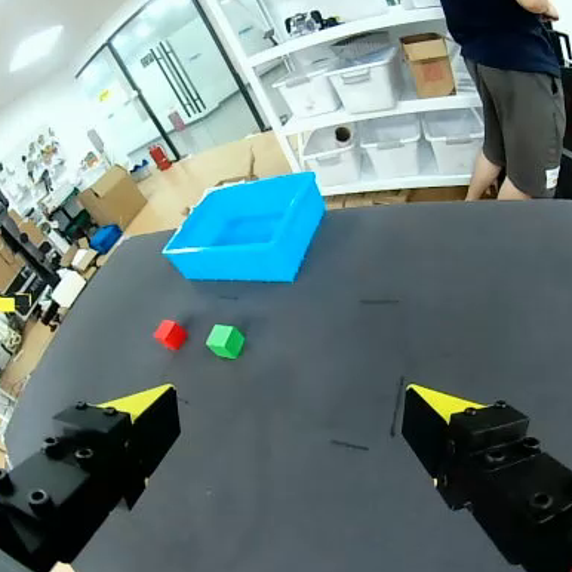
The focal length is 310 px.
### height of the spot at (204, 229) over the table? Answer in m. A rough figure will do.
0.03 meters

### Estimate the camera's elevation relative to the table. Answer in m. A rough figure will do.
0.28 meters

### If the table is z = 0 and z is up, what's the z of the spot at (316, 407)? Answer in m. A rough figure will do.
0.00 meters

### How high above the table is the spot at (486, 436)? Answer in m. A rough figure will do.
0.19 meters

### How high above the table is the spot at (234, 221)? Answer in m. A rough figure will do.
0.00 meters

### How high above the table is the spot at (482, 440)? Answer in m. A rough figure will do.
0.19 meters

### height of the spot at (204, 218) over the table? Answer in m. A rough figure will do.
0.04 meters

